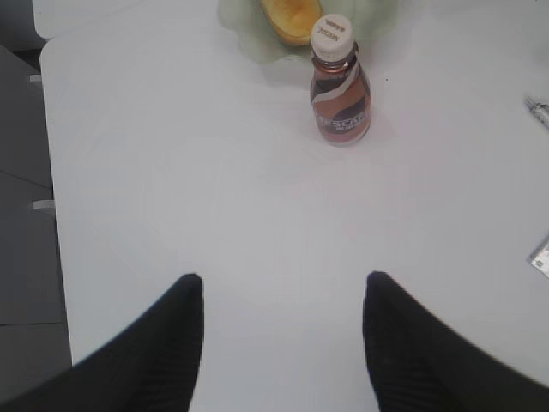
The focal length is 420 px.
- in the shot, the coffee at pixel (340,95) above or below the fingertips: Above
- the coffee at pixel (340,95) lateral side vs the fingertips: Right
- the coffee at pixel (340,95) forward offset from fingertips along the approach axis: 273mm
